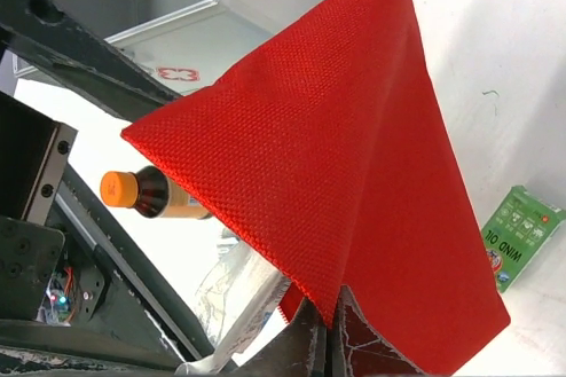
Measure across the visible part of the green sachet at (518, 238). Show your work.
Real span ≈ 3.2 cm
Edges: (492, 217), (534, 252)
Span in pixels = √((534 − 492)² + (252 − 217)²) = 55 px
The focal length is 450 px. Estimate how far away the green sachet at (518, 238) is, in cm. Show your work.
Depth = focal length × real span / span in pixels = 450 × 3.2 / 55 = 26.2 cm
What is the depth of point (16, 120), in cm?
17.3
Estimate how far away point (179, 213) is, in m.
0.389
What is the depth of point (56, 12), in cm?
14.0
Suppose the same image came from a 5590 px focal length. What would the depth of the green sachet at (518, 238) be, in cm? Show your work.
Depth = focal length × real span / span in pixels = 5590 × 3.2 / 55 = 325.2 cm
